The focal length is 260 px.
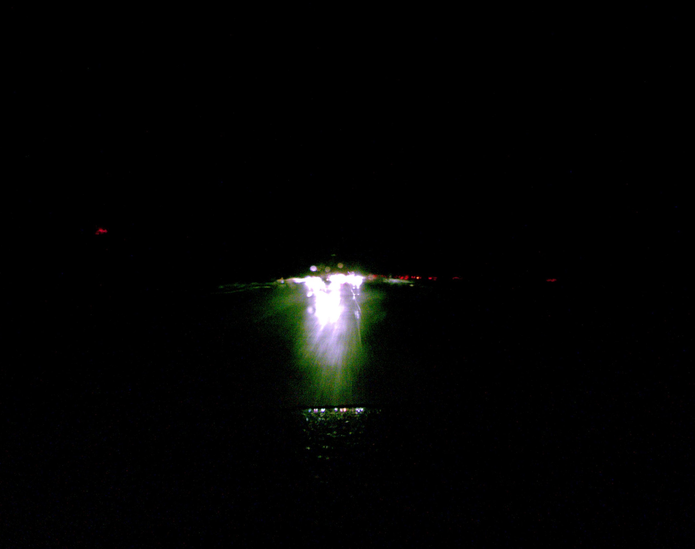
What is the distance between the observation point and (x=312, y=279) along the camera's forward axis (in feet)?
226

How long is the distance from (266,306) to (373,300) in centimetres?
655

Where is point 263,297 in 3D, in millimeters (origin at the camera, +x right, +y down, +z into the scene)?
(-6967, 1942, 21618)

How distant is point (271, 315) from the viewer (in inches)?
456

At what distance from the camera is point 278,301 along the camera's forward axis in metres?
17.9

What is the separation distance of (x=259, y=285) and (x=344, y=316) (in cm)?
4107

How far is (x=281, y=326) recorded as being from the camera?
886cm

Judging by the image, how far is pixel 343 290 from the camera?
1132 inches

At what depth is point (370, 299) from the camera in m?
16.7

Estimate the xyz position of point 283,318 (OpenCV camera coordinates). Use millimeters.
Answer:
(-2640, 1797, 10660)

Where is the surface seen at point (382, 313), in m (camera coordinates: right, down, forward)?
(1.52, 1.66, 11.06)

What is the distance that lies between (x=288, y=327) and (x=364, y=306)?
539cm

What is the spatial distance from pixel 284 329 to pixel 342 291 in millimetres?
17686

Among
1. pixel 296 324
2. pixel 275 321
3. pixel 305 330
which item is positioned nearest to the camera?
pixel 305 330

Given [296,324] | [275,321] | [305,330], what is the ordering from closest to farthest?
[305,330] < [296,324] < [275,321]

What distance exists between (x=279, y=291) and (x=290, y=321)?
19897 millimetres

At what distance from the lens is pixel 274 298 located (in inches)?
821

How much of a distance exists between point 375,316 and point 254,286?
38954mm

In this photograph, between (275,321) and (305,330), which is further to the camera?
(275,321)

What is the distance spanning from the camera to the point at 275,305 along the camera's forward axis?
51.0 feet

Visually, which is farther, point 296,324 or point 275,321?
point 275,321

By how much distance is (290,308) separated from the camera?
552 inches
